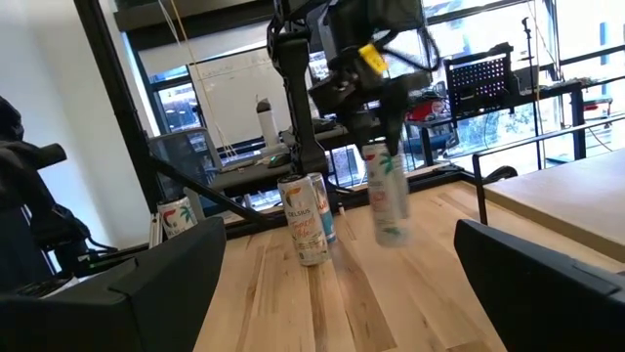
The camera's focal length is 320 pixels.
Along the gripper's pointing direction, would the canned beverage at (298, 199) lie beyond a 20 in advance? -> nope
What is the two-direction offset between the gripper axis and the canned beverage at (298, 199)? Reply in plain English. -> The gripper should go 1.8 in left and 6.5 in down.
